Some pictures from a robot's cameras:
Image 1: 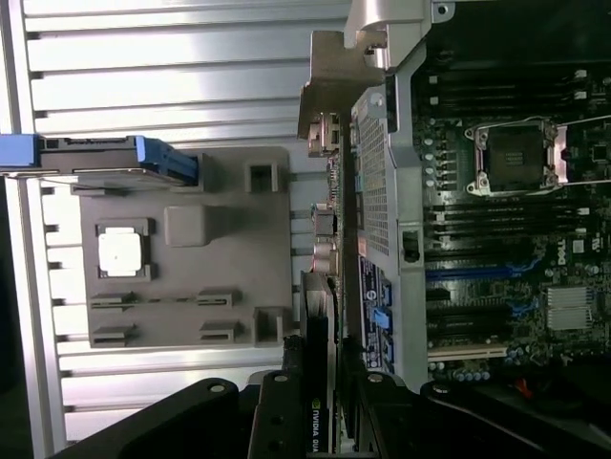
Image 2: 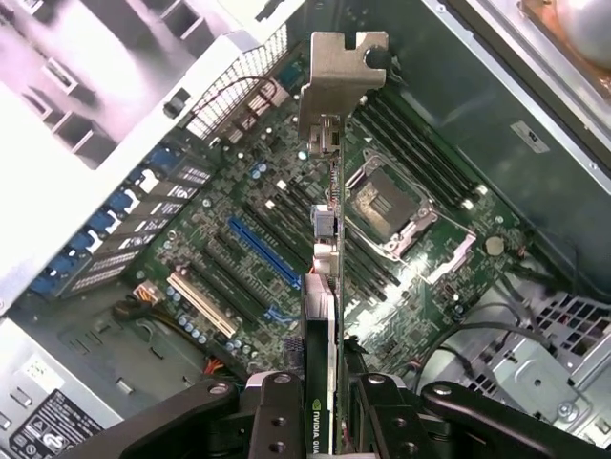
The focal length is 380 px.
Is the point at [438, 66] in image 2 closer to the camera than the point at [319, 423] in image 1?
No.
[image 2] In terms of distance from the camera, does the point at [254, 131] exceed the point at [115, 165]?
Yes.
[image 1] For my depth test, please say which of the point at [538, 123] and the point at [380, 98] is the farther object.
point at [538, 123]
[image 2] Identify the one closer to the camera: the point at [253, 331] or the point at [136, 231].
point at [136, 231]
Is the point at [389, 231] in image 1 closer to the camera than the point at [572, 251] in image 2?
Yes.
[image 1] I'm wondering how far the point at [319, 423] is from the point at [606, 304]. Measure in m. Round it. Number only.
0.41
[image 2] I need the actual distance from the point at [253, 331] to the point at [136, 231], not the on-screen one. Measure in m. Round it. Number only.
0.15
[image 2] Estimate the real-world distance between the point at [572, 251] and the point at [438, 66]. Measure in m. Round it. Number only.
0.23
